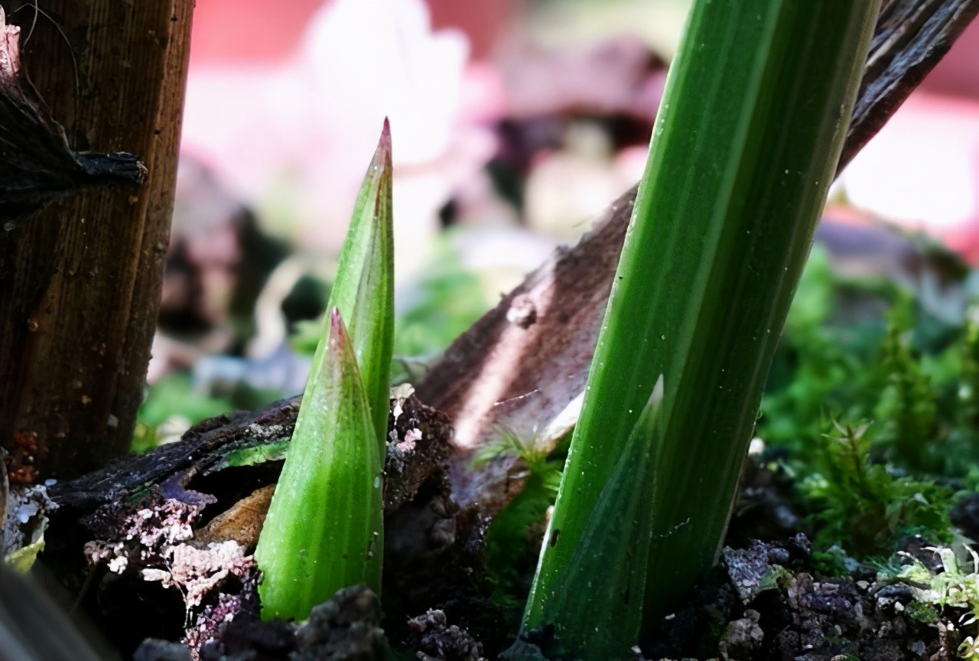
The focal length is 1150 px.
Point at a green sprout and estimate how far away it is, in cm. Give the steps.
Pixel: (341, 426)
Endpoints: (301, 618), (388, 128)
Size in the image = sqrt((388 - 301)^2 + (618 - 128)^2) = 498 px
Physical size: about 3.9 cm
Distance from the camera = focal length * physical size / size in the image = 1150 * 3.9 / 498 = 9.0 cm
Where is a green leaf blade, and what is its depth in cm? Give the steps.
Pixel: (368, 284)
Endpoints: (380, 446), (385, 119)
Size in the image = sqrt((385 - 380)^2 + (446 - 119)^2) = 327 px
Physical size: about 2.6 cm
Distance from the camera = focal length * physical size / size in the image = 1150 * 2.6 / 327 = 9.1 cm
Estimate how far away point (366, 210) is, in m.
0.093
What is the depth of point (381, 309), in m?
0.094
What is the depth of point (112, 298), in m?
0.115
